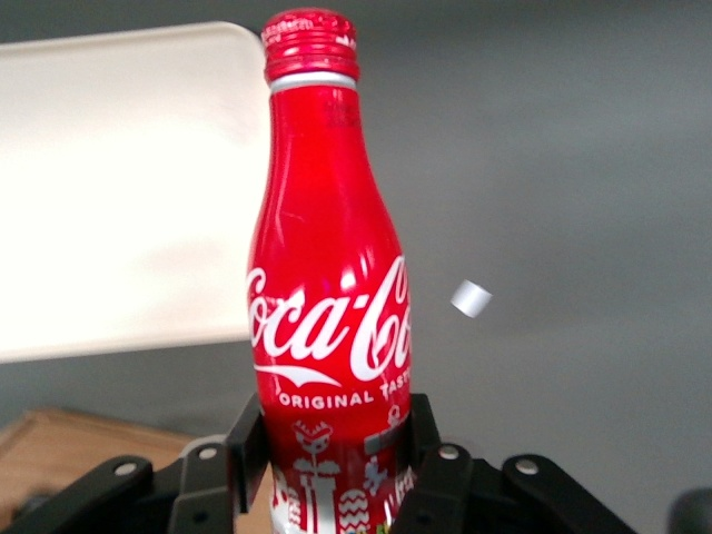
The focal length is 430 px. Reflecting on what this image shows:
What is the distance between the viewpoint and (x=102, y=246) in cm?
38.8

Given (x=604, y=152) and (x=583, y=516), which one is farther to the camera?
(x=604, y=152)

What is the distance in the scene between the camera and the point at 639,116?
36.4 centimetres

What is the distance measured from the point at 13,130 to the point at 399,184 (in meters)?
0.329

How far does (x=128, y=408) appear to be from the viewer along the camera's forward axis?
0.439 m

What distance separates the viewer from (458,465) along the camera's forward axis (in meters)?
0.100

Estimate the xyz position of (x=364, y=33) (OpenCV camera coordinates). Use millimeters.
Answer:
(3, -188, 343)

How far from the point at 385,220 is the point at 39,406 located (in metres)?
0.488

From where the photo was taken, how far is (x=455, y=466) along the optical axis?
0.099m

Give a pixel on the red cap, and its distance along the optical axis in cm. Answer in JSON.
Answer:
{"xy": [309, 35], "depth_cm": 11.4}

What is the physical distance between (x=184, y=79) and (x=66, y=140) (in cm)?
11.6

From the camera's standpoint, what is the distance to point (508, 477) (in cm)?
9.9

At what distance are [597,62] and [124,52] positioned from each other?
38.7 cm

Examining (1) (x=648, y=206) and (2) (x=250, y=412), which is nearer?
(2) (x=250, y=412)

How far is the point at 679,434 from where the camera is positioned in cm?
46.0

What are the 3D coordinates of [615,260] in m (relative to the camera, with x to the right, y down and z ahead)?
(0.240, -0.006, 0.401)

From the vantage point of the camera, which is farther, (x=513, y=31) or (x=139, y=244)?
(x=139, y=244)

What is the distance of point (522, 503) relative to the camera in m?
0.093
